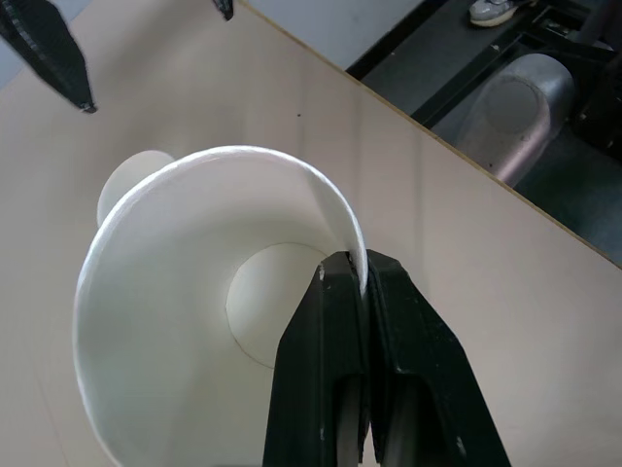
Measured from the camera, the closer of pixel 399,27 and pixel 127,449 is pixel 127,449.
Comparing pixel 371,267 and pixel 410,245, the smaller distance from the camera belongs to pixel 371,267.
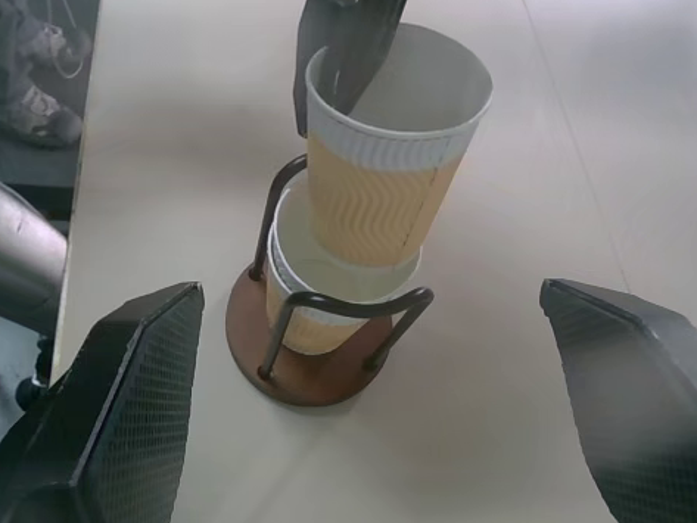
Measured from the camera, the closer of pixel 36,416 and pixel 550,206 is pixel 36,416.
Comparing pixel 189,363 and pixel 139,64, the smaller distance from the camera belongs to pixel 189,363.
